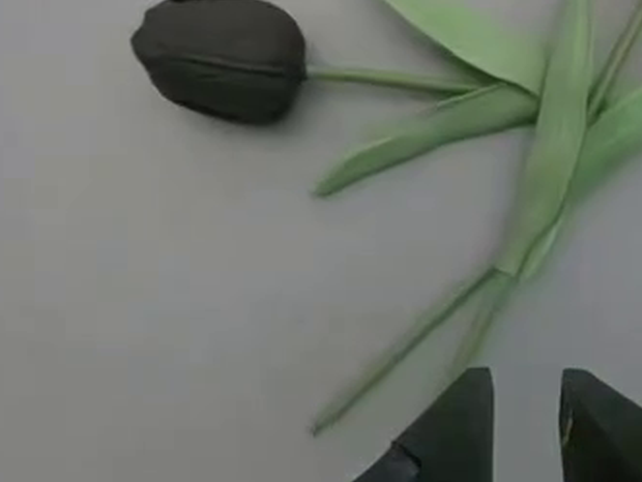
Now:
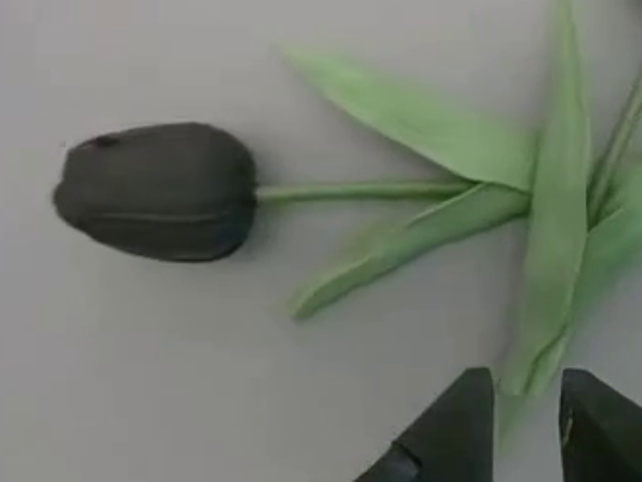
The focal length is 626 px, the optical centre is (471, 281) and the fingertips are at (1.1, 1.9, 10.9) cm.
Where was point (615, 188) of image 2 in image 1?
[609, 105]
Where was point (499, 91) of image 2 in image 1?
[520, 11]
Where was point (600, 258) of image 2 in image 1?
[594, 153]
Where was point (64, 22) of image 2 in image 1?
out of view
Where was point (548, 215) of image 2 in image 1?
[553, 112]
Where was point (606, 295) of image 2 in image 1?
[596, 191]
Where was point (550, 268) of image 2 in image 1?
[551, 157]
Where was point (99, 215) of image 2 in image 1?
[170, 55]
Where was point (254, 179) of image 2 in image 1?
[304, 57]
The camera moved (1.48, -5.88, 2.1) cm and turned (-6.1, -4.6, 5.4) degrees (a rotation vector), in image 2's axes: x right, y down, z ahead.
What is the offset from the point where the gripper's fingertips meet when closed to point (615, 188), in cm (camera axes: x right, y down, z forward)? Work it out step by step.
Same point in image 1: (609, 105)
Lens distortion: small
Corrected for the turn = (609, 105) rotated by (6.1, 4.6, -5.4) degrees = (648, 10)
Parallax in y = 10 − 188 = -178 px
Pixels from centre = 10 − 281 = -271 px
Depth = (focal length × move down − pixels from centre × move ahead) / parallax = (626 × (-5.88) − (-271) × 2.1) / (-178) = (-3680.88 − (-569.1)) / (-178) = -3111.78 / (-178) = 17.5 cm
Right of the camera = (x − centre x) × depth / focal length = (615 − 471) × 17.5 / 626 = 4.0 cm
Down from the camera = (y − centre y) × depth / focal length = (188 − 281) × 17.5 / 626 = -2.6 cm
From the fingertips = (right, down, depth) − fingertips = (4.0, -2.6, 17.5) − (1.1, 1.9, 10.9) = (2.9, -4.5, 6.6) cm
Would closing now pinch that exact spot? no
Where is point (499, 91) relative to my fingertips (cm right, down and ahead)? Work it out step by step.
Same point in image 1: (520, 11)
Lens distortion: small
Corrected for the turn = (520, 11) rotated by (6.1, 4.6, -5.4) degrees = (544, -81)
Parallax in y = -81 − 91 = -172 px
Pixels from centre = -81 − 281 = -362 px
Depth = (focal length × move down − pixels from centre × move ahead) / parallax = (626 × (-5.88) − (-362) × 2.1) / (-172) = (-3680.88 − (-760.2)) / (-172) = -2920.68 / (-172) = 17.0 cm
Right of the camera = (x − centre x) × depth / focal length = (499 − 471) × 17.0 / 626 = 0.8 cm
Down from the camera = (y − centre y) × depth / focal length = (91 − 281) × 17.0 / 626 = -5.2 cm
From the fingertips = (right, down, depth) − fingertips = (0.8, -5.2, 17.0) − (1.1, 1.9, 10.9) = (-0.3, -7.1, 6.1) cm
Would closing now pinch that exact spot? no
